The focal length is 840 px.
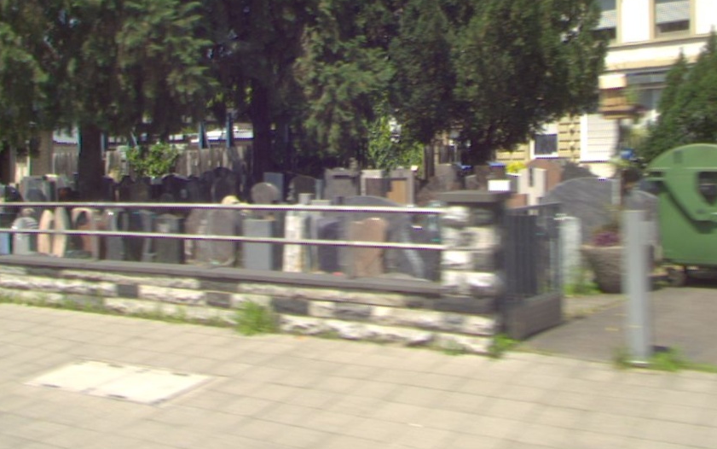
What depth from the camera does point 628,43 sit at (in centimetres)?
2655

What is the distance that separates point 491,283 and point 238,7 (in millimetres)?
12255

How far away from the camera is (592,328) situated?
7096mm

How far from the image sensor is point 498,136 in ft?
59.0

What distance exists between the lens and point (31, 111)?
12376mm

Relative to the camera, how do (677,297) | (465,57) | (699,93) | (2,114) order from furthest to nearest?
(465,57), (699,93), (2,114), (677,297)

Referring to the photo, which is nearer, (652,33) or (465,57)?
(465,57)

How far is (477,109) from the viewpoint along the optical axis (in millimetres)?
18590

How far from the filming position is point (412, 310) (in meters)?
6.47

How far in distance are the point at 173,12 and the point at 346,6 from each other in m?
6.62

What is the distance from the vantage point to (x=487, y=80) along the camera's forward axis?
56.1 ft

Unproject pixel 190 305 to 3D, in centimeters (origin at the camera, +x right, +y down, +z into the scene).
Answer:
(-153, 70, 759)

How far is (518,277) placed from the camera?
660 centimetres

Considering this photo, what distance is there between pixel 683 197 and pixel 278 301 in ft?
14.5

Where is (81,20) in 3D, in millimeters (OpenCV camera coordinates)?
(-4346, -3063, 12768)

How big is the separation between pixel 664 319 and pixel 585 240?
3.06m

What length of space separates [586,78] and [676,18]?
29.3 feet

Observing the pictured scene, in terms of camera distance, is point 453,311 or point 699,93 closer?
point 453,311

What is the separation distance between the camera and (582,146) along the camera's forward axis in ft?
79.8

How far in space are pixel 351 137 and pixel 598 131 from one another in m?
9.67

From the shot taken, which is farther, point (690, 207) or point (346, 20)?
point (346, 20)

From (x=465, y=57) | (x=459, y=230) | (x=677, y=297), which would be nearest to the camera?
(x=459, y=230)

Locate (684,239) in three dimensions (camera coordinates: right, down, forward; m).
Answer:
(3.34, 0.14, 8.83)
